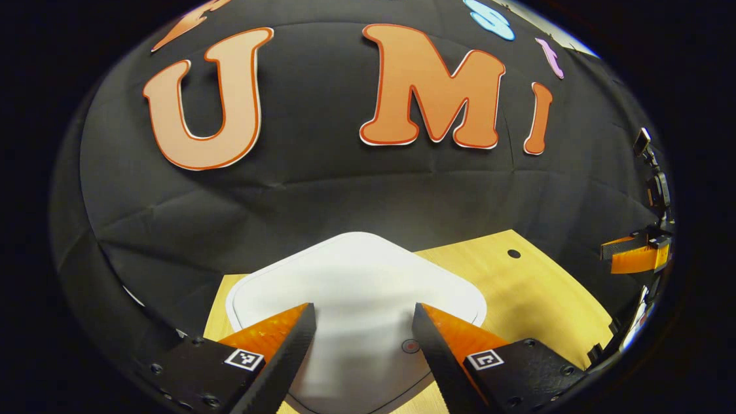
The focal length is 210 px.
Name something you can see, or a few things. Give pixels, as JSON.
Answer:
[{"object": "lid", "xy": [361, 289]}]

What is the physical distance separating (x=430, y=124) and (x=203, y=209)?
546mm

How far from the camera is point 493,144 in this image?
472 millimetres

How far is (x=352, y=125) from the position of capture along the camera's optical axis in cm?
36.3

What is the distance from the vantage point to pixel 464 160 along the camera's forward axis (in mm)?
488

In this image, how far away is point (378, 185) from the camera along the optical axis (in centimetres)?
46.3

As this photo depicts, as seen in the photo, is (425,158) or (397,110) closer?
(397,110)

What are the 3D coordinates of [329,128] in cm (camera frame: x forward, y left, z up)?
(35.6, 6.8, 16.3)

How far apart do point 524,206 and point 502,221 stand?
5.40 inches

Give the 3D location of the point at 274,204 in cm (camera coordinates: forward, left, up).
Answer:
(42.5, 20.1, 1.0)

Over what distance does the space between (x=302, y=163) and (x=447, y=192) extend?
37.6 centimetres

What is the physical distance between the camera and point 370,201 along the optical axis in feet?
1.59

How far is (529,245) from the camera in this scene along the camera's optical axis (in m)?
0.69

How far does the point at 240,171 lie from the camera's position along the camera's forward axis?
356mm

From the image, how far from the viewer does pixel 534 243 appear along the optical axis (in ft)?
2.72

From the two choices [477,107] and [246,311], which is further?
[477,107]

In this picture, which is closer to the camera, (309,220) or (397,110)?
(397,110)

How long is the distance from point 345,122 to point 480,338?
389 millimetres
